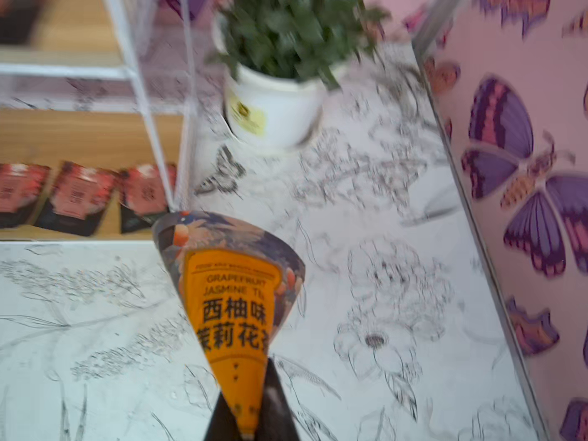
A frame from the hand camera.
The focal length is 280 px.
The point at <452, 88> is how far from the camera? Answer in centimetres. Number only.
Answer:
56.1
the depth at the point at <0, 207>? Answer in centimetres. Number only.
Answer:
29.2
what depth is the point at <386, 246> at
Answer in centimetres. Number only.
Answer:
41.0
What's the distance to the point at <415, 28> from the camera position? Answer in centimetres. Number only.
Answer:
60.5
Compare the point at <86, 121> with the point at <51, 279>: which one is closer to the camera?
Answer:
point at <51, 279>
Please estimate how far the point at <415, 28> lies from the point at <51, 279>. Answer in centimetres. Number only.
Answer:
74.6
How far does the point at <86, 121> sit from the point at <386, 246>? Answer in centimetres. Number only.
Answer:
45.9
